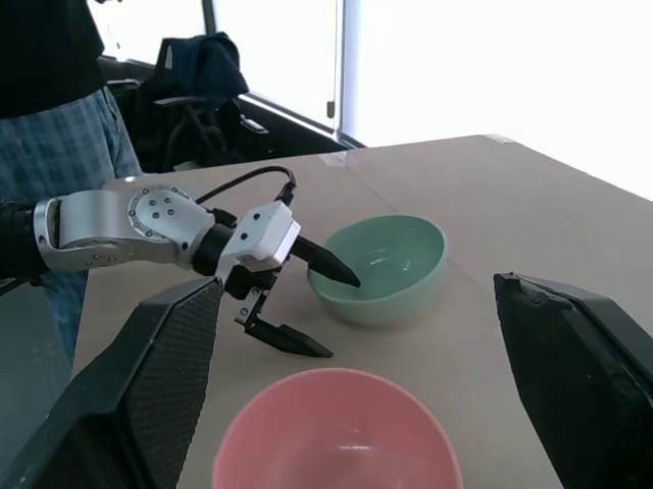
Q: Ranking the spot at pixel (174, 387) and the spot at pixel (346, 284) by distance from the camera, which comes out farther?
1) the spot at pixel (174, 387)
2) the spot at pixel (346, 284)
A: 2)
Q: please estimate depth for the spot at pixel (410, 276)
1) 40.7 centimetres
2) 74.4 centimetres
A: 1)
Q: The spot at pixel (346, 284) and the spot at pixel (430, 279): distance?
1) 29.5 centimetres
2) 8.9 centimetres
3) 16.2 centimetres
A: 2)
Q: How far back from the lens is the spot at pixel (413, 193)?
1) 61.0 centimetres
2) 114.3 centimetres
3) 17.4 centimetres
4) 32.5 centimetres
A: 1)
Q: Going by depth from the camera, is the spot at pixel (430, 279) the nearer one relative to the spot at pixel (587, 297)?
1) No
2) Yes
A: 1)
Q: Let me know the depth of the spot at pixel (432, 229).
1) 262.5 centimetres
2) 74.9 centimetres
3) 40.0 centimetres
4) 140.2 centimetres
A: 3)
